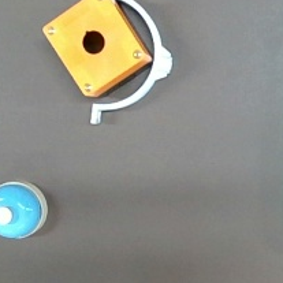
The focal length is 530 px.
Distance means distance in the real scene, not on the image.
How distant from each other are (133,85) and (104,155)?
3.26 inches

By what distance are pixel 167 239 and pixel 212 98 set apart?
0.164m

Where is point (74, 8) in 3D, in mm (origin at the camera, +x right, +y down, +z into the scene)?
(-61, -124, 529)

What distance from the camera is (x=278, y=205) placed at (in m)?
0.560

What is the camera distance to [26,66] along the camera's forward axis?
61.0cm

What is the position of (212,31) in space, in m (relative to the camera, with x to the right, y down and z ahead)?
(0.076, -0.114, 0.565)

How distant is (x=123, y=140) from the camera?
1.944 feet

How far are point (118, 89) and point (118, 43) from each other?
0.244 feet

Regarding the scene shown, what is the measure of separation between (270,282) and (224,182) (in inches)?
4.86

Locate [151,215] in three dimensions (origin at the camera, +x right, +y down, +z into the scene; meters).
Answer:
(0.012, 0.083, 0.591)

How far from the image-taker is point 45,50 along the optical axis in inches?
23.80

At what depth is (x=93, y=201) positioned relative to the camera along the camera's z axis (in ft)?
1.981

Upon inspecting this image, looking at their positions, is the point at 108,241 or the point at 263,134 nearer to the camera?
the point at 263,134

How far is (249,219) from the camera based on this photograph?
56.8 centimetres

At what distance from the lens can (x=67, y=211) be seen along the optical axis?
0.611m

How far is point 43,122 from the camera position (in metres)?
0.610

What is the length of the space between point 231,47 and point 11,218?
0.294 meters

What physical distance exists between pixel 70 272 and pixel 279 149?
0.276m

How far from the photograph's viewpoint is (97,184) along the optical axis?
0.602m
